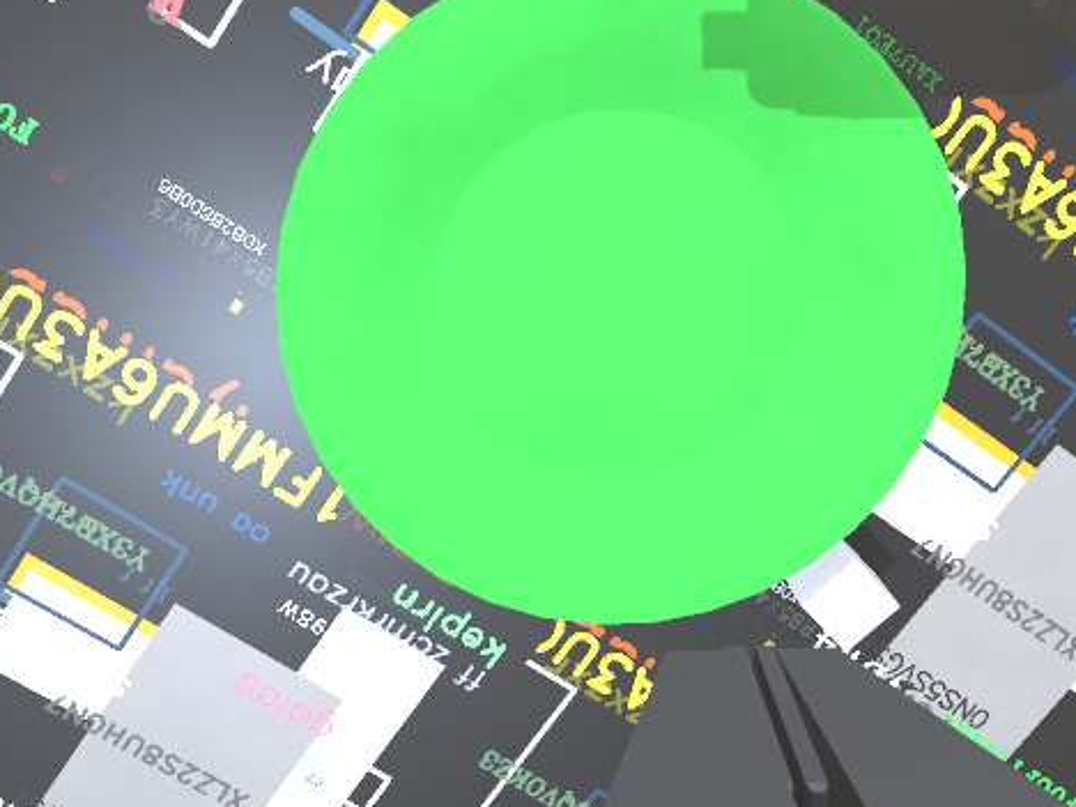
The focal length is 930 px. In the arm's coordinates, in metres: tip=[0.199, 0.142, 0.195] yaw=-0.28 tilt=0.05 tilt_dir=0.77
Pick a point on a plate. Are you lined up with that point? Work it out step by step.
Plate: at (619, 283)
Spot straight below the gripper: (590, 286)
Offset right in the picture ≈ 0.010 m
Offset up in the picture ≈ 0.001 m
Picture right, in the arm's axes = (cos(yaw), sin(yaw)) = (cos(-0.28), sin(-0.28)) = (0.961, -0.276)
Picture up, in the arm's axes = (-sin(yaw), cos(yaw)) = (0.276, 0.961)
Move = offset right · picture right + offset up · picture up = 0.010 · (0.961, -0.276) + 0.001 · (0.276, 0.961) = (0.010, -0.002) m
Target = tip + move = (0.199, 0.142) + (0.010, -0.002) = (0.209, 0.140) m
Distance to move = √(0.010² + (-0.002)²) = 0.010 m
Lined up (within 0.02 m)? 0.010 < 0.02, so yes
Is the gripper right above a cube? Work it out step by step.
Cube: at (842, 594)
Spot straight below the gripper: (590, 286)
Offset right in the picture ≈ 0.085 m
Offset up in the picture ≈ -0.107 m
Picture right, in the arm's axes = (cos(yaw), sin(yaw)) = (cos(-0.28), sin(-0.28)) = (0.961, -0.276)
Picture up, in the arm's axes = (-sin(yaw), cos(yaw)) = (0.276, 0.961)
Move = offset right · picture right + offset up · picture up = 0.085 · (0.961, -0.276) + (-0.107) · (0.276, 0.961) = (0.052, -0.126) m
Target = tip + move = (0.199, 0.142) + (0.052, -0.126) = (0.251, 0.016) m
Distance to move = √(0.052² + (-0.126)²) = 0.136 m
Lined up (within 0.02 m)? 0.136 ≥ 0.02, so no
